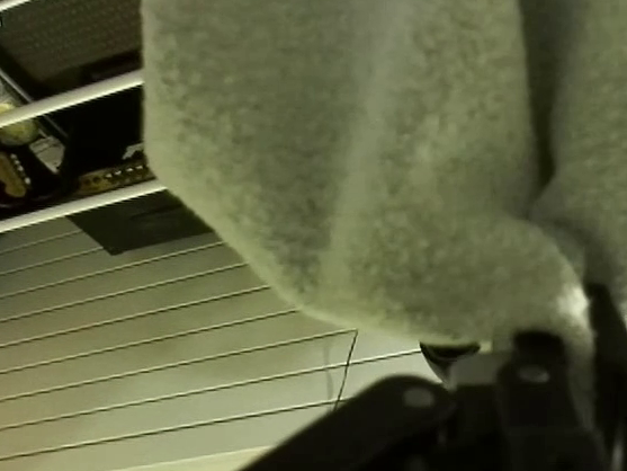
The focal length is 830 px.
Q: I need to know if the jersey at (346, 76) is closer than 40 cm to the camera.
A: Yes
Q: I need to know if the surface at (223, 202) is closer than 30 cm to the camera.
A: Yes
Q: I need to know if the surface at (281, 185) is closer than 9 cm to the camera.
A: No
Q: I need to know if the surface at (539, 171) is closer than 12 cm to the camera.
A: No
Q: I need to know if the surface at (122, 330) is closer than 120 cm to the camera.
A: No
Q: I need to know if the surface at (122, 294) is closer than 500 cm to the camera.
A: Yes
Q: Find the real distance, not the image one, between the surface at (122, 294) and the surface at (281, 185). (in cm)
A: My estimate is 183.8 cm.
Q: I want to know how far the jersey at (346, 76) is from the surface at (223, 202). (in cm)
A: Just about 3.3 cm.
